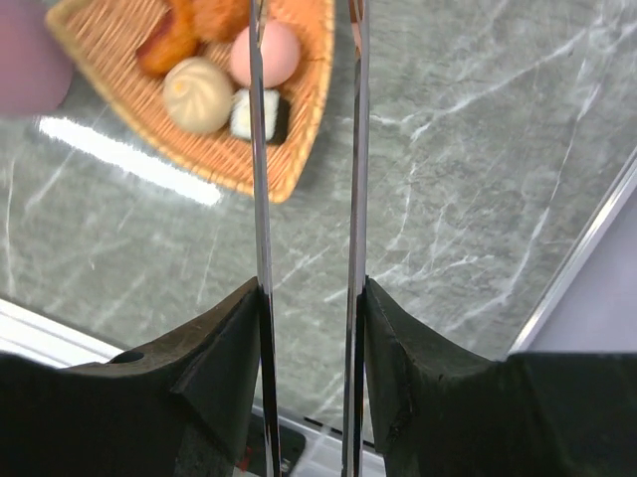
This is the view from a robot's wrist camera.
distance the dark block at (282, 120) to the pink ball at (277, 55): 50 mm
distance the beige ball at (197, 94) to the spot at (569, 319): 406 mm
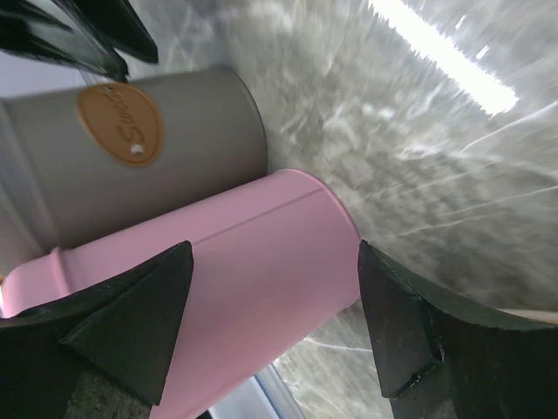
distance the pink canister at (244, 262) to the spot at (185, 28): 212 mm
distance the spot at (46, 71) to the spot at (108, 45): 578 mm
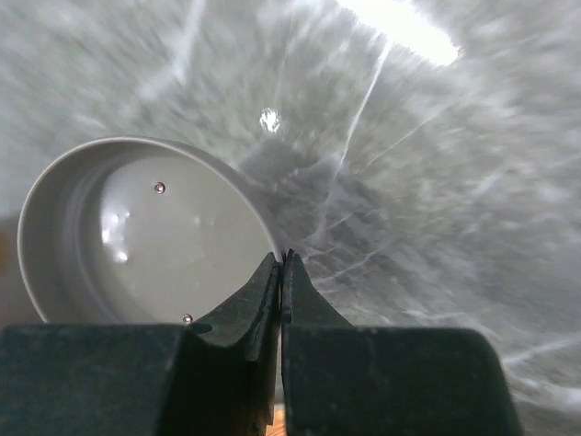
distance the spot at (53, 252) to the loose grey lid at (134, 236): 35 mm
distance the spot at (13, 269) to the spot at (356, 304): 224 mm
